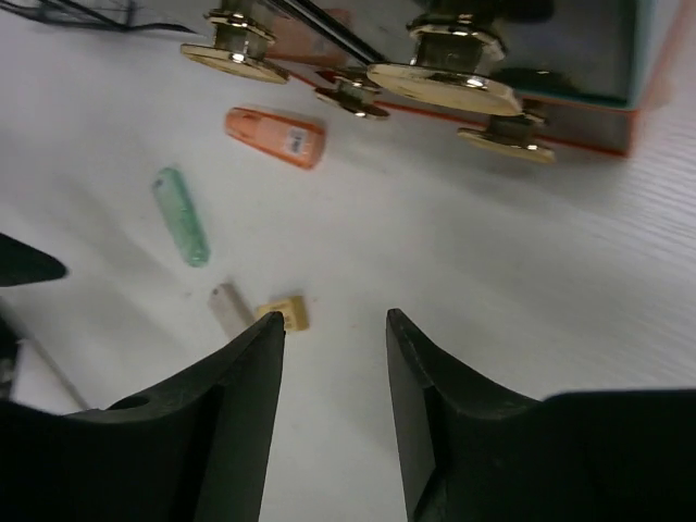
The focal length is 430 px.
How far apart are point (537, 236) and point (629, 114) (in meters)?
0.08

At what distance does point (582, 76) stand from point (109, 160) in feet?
1.36

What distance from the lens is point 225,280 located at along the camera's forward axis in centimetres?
32.0

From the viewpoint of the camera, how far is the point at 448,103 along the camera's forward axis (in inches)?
4.66

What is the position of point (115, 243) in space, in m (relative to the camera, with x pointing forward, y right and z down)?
(0.400, -0.220, -0.020)

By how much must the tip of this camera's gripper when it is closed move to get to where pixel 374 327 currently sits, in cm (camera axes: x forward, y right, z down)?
(10.3, 1.9, 1.8)

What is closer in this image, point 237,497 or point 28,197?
point 237,497

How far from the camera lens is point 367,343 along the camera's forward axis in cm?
25.5

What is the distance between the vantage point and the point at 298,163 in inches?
10.54

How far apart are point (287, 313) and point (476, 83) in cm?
20.1

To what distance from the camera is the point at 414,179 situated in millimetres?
236

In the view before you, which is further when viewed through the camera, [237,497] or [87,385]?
[87,385]

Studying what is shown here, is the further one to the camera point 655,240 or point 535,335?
point 535,335

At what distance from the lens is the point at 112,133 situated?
15.70 inches

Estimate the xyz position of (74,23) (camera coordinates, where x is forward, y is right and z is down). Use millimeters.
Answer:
(433, -281, -246)

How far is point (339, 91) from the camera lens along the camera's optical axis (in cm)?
20.9

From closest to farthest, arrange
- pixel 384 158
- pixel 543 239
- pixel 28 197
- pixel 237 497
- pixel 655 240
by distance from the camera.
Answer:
pixel 237 497 < pixel 655 240 < pixel 543 239 < pixel 384 158 < pixel 28 197

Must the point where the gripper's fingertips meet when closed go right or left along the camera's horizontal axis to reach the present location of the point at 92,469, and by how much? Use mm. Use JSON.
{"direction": "left", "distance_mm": 22}

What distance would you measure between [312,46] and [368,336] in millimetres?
160

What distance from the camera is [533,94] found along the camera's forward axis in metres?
0.13

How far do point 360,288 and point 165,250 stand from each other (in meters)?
0.19

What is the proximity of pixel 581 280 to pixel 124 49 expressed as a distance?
416 millimetres

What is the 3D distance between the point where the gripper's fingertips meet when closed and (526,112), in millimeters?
103

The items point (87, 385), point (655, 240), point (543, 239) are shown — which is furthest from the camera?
point (87, 385)

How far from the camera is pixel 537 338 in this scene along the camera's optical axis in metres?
0.20

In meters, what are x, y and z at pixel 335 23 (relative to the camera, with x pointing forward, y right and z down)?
(0.124, -0.004, -0.070)

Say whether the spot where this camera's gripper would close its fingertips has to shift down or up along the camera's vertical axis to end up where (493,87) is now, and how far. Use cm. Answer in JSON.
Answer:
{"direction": "up", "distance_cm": 6.0}
